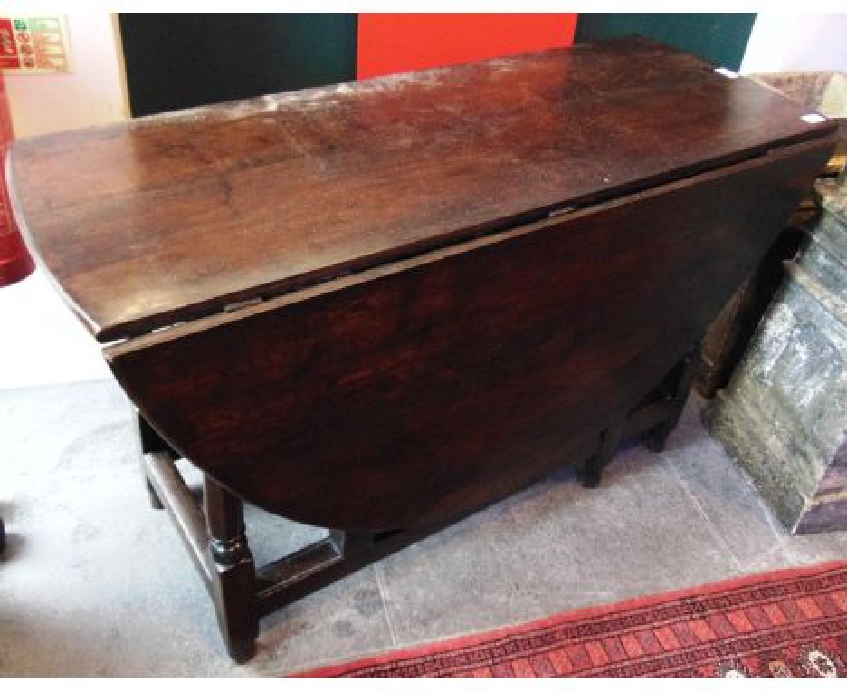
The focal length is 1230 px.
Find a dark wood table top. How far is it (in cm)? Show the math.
Position in the image: (364, 171)
Edge pixels: (31, 236), (799, 105)
Size in pixels = sqrt((799 - 31)^2 + (236 - 105)^2) = 779 px
True size: about 136.0 cm
Depth = focal length * true size / size in pixels = 1230 * 136.0 / 779 = 214.7 cm
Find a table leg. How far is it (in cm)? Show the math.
Position in the image: (230, 571)
Edge pixels: (216, 482), (245, 660)
Size in pixels = sqrt((245 - 216)^2 + (660 - 482)^2) = 180 px
True size: about 32.6 cm
Depth = focal length * true size / size in pixels = 1230 * 32.6 / 180 = 222.8 cm
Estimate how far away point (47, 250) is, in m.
1.894
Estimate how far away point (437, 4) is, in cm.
274.7
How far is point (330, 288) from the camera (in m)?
1.905
